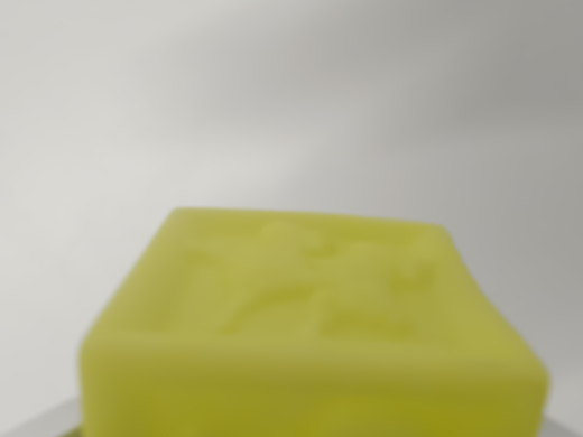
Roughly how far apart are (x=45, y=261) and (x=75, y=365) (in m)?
0.058

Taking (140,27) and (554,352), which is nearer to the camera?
(140,27)

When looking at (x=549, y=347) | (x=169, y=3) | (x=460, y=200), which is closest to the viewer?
(x=169, y=3)

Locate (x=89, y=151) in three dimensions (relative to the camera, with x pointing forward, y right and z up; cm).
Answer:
(26.3, -9.3, 3.1)

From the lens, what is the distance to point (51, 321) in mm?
289

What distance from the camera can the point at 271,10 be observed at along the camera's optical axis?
0.242 m

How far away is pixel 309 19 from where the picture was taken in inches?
9.56

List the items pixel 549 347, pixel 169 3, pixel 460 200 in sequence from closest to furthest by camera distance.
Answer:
pixel 169 3, pixel 460 200, pixel 549 347

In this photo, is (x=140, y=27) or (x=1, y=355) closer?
(x=140, y=27)

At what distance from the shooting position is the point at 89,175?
267 millimetres

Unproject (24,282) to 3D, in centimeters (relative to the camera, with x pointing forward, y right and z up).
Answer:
(28.4, -13.1, -3.2)

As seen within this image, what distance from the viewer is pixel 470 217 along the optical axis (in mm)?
267

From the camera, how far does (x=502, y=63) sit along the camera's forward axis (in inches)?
9.67

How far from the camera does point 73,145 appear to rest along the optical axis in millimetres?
263

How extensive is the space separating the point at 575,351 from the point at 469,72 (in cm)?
15.2

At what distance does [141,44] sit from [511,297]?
21.0 centimetres

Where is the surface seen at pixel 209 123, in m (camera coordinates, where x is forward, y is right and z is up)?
(0.258, -0.037, 0.043)

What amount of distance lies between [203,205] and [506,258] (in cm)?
14.7

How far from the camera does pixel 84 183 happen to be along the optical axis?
0.268 meters

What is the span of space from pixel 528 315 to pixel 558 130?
0.092 meters

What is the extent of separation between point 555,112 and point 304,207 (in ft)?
0.394

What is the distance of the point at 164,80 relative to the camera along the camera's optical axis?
25.3cm

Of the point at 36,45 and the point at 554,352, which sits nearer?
the point at 36,45
